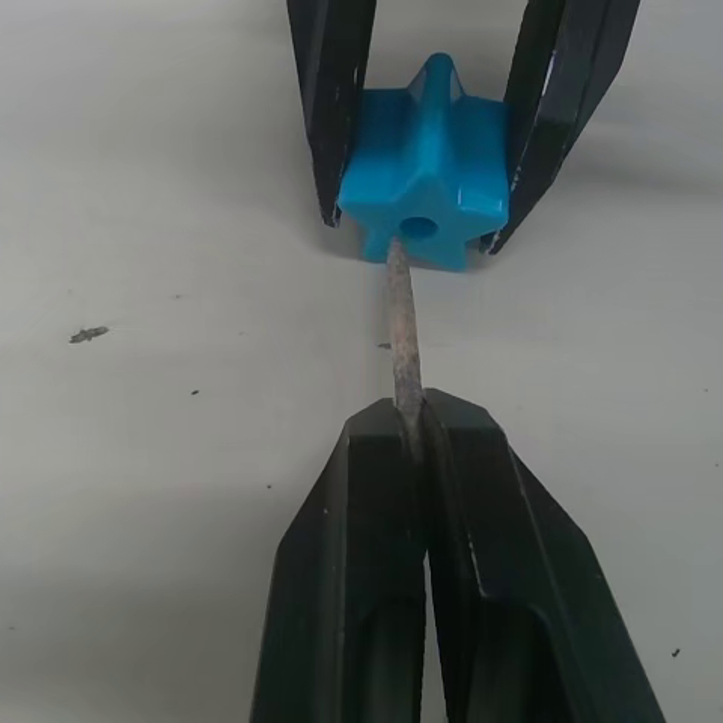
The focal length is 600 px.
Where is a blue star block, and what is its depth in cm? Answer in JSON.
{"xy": [420, 164], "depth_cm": 10.1}
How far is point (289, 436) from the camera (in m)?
0.11
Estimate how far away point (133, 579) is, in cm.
9.6
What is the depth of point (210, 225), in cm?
12.8
